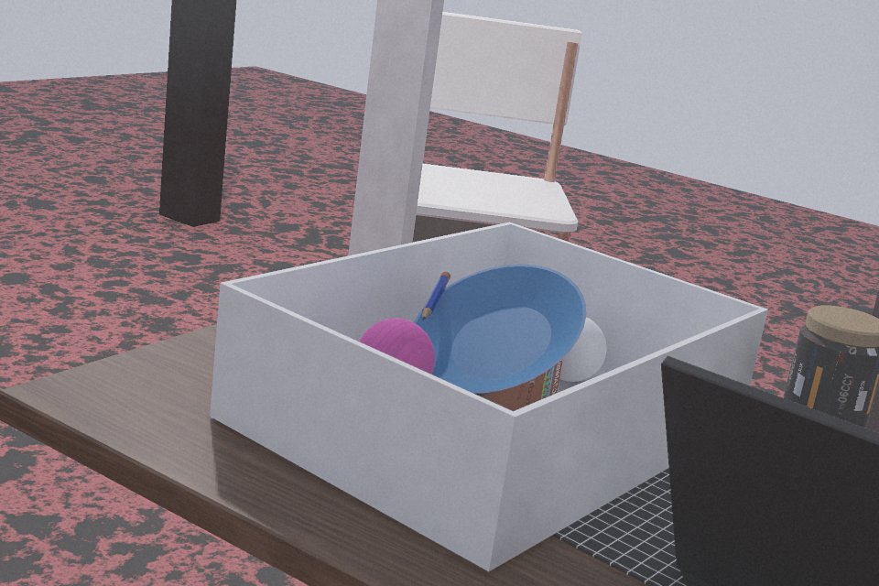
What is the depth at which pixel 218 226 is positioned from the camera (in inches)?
152.77

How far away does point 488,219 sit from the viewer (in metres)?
2.70

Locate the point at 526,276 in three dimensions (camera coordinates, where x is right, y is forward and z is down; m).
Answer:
(0.081, 1.100, -0.016)

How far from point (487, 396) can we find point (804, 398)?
0.960ft

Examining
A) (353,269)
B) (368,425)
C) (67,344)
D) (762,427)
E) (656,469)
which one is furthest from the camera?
(67,344)

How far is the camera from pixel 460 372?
104.9cm

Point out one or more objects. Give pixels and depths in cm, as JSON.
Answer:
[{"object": "pencil", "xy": [436, 295], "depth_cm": 108.8}, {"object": "jar", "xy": [836, 363], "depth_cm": 104.7}]

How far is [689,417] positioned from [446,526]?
0.21m

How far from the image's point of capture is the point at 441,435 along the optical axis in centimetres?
83.3

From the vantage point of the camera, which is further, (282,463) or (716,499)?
(282,463)

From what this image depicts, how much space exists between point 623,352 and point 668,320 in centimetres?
6.5

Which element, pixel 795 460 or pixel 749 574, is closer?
pixel 795 460

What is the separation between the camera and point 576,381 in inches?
45.68

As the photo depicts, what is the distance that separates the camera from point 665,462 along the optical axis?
3.324 feet

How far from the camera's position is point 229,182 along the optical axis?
4.43 metres

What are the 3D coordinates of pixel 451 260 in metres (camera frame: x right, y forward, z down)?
(0.012, 1.191, -0.033)

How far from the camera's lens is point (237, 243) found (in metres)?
3.74
